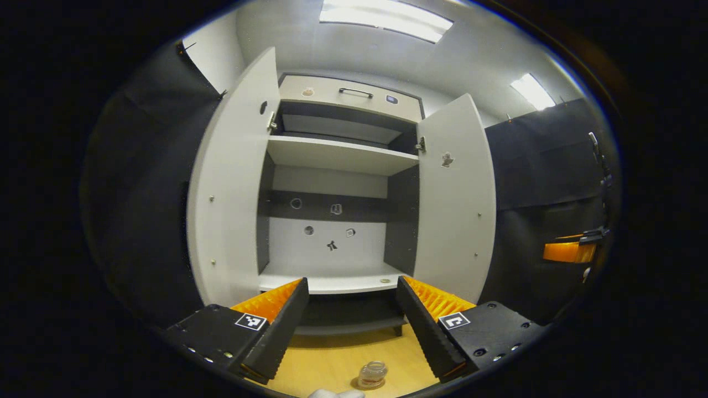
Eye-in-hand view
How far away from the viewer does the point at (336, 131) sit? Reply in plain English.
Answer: Roughly 62.6 cm.
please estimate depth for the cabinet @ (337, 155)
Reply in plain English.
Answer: Approximately 50.5 cm.
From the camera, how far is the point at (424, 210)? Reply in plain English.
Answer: Roughly 47.6 cm from the viewpoint.
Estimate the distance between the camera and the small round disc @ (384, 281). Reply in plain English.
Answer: Close to 50.8 cm.
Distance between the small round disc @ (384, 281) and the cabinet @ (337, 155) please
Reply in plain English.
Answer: Estimated: 45.9 cm.
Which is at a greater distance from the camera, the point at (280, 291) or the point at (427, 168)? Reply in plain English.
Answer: Probably the point at (427, 168).
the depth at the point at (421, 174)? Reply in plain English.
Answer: Roughly 50.0 cm.
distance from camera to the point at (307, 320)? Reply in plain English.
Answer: Looks like 45.5 cm.
